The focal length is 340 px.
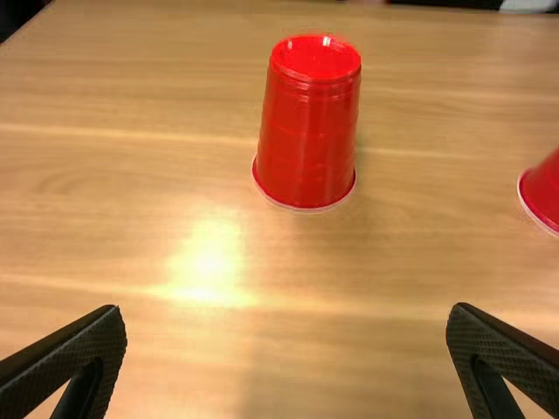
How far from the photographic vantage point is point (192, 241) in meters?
0.273

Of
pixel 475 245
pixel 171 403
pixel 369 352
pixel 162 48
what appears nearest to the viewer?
pixel 171 403

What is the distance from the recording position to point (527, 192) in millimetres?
305

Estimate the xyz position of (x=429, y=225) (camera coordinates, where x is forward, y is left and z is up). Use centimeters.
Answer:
(28.9, -12.4, -1.5)

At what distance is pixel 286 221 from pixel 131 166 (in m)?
0.158

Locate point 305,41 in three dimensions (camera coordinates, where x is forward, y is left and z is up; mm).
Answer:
(245, -16, 120)

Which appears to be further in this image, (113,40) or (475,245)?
(113,40)

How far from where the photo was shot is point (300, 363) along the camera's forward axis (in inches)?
8.66

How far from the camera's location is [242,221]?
28.6 cm

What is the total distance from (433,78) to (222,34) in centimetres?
29.1

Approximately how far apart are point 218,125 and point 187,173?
0.238 ft

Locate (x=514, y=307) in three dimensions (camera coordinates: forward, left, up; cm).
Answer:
(24.6, -16.9, -7.3)

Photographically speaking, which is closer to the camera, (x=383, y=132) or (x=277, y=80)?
(x=277, y=80)

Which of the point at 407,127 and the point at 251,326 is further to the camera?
the point at 407,127

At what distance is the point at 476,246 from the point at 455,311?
23.1 cm

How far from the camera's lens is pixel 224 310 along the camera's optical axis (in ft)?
0.787

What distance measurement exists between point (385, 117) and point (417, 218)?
13.7 cm

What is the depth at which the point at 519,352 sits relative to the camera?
2.47 inches

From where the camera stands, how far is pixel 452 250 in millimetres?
275

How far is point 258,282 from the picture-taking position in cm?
25.3

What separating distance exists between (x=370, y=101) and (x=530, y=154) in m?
0.173

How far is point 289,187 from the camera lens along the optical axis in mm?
281

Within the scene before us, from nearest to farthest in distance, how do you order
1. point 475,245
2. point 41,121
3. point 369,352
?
point 369,352, point 475,245, point 41,121
